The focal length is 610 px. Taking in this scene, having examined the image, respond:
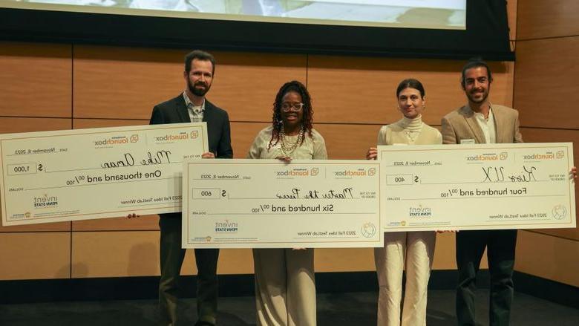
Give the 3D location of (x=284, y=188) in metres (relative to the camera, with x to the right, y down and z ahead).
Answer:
(-0.02, 0.13, 3.12)

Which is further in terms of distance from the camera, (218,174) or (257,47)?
(257,47)

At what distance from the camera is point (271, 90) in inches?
184

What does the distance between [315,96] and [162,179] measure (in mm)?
1859

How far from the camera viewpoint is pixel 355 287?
487 cm

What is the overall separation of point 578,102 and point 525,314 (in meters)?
1.58

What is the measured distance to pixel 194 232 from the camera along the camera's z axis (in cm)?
308

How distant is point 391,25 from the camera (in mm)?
4723

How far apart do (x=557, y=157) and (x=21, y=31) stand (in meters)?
3.50

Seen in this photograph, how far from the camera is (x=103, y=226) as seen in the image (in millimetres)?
4488

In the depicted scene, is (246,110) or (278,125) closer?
(278,125)

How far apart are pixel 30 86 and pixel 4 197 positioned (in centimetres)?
145

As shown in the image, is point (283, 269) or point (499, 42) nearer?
point (283, 269)

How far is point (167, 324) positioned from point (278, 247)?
2.54ft

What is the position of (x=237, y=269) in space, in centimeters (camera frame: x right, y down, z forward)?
(-40, 82, 471)

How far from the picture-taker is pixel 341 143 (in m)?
4.80

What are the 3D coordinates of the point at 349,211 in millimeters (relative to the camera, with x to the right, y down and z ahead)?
(313, 249, 3160)

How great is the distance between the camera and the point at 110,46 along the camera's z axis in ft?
14.4

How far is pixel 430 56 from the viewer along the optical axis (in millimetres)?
4766

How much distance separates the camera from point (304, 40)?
15.1 feet

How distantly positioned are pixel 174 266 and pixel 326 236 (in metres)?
0.84
